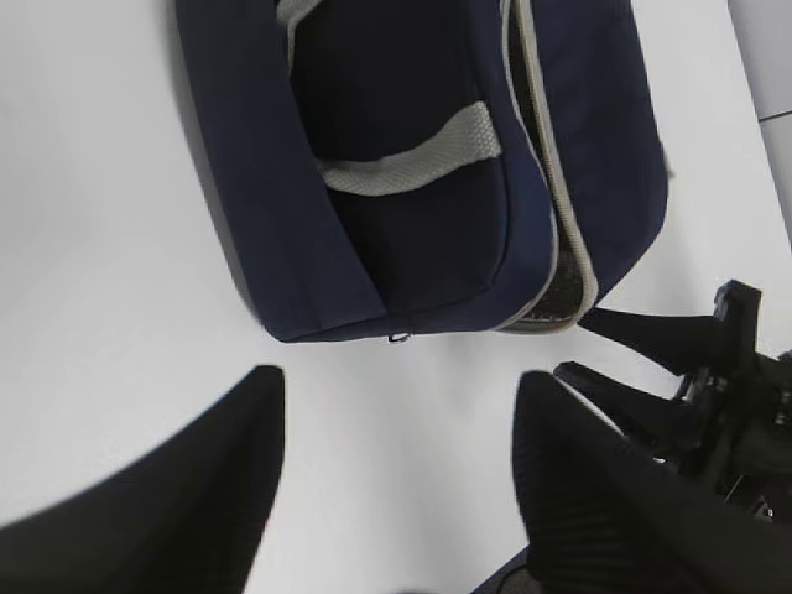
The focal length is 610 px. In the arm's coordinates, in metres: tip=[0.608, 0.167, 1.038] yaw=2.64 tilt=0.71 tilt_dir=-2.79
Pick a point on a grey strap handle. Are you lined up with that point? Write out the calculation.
Grey strap handle: pixel (408, 159)
Spot straight below the gripper: (173, 388)
Offset right in the image ≈ 0.062 m
Offset up in the image ≈ 0.099 m
Image right, in the arm's axes = (cos(yaw), sin(yaw)) = (cos(2.64), sin(2.64)) = (-0.877, 0.481)
Image up, in the arm's axes = (-sin(yaw), cos(yaw)) = (-0.481, -0.877)
Move = offset right · image right + offset up · image up = 0.062 · (-0.877, 0.481) + 0.099 · (-0.481, -0.877) = (-0.102, -0.057) m
New position = tip + move = (0.608, 0.167) + (-0.102, -0.057) = (0.506, 0.110) m
Length of the move = √((-0.102)² + (-0.057)²) = 0.117 m
Lined up (within 0.02 m)? 0.117 ≥ 0.02, so no
